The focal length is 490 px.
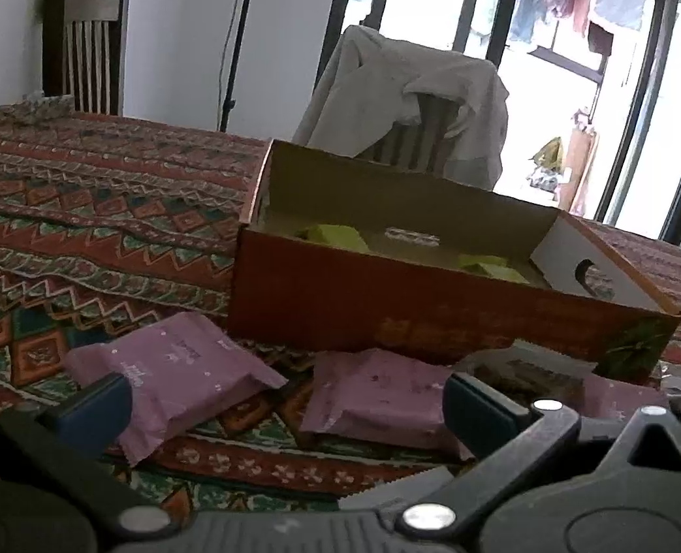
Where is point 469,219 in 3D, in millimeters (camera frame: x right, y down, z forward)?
(135, -59, 496)

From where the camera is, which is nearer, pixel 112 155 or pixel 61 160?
pixel 61 160

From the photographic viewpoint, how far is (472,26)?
194.8 cm

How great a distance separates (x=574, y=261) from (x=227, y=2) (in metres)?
1.760

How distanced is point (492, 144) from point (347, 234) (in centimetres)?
98.2

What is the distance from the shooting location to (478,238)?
0.506 m

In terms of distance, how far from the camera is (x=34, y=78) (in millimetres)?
730

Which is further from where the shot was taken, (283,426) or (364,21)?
(364,21)

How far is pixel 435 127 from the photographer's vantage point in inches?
49.85

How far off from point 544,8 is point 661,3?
706 mm

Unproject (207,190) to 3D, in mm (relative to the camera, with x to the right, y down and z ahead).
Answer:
(-135, -88, 479)

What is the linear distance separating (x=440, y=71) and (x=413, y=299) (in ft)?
3.634

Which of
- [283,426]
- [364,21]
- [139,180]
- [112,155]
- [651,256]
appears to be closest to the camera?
[283,426]

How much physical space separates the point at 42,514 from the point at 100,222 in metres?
0.353

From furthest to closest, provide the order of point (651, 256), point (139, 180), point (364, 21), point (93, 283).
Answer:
point (364, 21) > point (651, 256) > point (139, 180) > point (93, 283)

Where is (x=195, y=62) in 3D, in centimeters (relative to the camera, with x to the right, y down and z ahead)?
(-57.2, -86.6, 177.7)

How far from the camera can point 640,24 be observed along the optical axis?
2520 mm

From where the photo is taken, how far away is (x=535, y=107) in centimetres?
361.0

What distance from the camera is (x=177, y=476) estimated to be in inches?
7.36

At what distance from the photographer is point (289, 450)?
0.719 feet

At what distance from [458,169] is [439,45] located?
1069 millimetres

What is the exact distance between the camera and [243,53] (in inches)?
70.12
